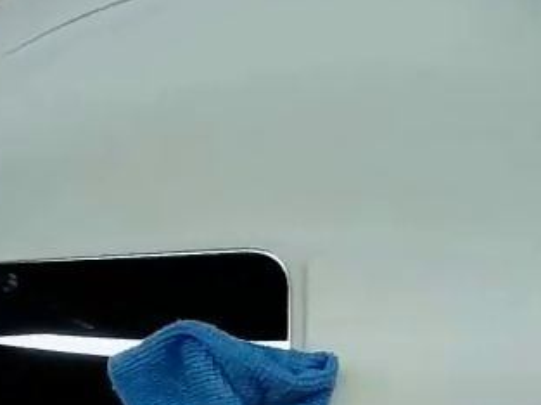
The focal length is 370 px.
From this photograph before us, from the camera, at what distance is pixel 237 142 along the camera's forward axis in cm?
19.8

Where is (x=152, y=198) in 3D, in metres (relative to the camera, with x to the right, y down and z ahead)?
(-0.062, -0.003, 0.187)

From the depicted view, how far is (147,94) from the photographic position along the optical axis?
238mm

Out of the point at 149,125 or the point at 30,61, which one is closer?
the point at 149,125

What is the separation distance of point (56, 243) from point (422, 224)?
0.640 ft

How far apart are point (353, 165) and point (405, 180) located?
2.7 centimetres

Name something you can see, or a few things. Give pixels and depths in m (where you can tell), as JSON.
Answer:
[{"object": "mirror", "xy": [101, 347]}, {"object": "blue cloth", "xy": [222, 381], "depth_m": 0.097}]

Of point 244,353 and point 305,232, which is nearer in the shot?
point 244,353

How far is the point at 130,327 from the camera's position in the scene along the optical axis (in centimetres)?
14.5

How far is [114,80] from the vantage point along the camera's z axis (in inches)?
10.17

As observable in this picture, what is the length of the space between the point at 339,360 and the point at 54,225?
175 mm

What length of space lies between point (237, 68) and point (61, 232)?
0.155 meters

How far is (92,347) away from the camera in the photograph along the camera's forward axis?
142mm

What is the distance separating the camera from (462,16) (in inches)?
9.78

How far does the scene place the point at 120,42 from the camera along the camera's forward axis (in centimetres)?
29.4

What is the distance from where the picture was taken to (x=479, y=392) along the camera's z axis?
11.6cm

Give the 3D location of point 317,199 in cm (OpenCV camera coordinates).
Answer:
(2.2, -0.2, 17.2)

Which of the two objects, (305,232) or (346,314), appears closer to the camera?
(346,314)
